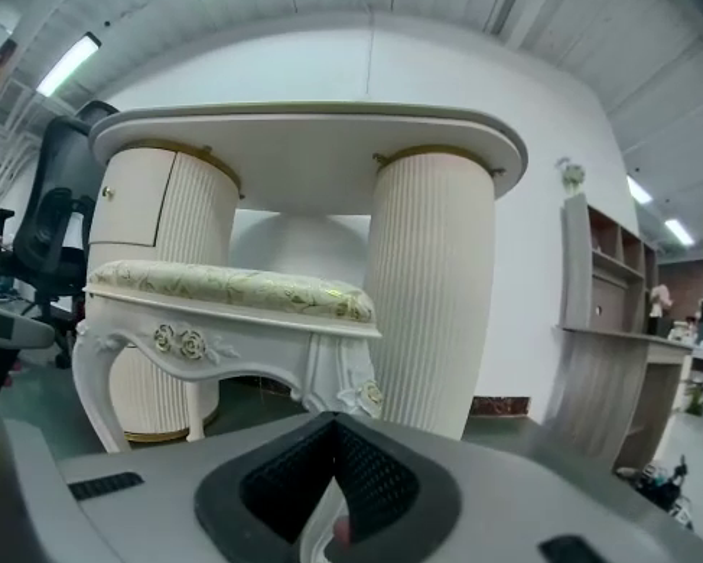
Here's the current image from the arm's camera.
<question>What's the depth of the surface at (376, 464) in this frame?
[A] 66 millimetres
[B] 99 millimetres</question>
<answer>[A]</answer>
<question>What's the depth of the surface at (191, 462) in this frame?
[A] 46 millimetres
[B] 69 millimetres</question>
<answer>[A]</answer>
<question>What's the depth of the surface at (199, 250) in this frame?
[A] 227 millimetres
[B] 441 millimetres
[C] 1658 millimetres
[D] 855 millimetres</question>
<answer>[B]</answer>
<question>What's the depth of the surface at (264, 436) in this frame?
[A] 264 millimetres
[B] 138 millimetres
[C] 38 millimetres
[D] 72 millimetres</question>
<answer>[D]</answer>
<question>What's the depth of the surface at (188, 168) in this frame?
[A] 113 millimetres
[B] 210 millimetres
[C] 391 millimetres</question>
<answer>[C]</answer>
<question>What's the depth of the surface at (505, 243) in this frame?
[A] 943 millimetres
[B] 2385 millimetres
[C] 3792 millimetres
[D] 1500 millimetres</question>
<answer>[A]</answer>
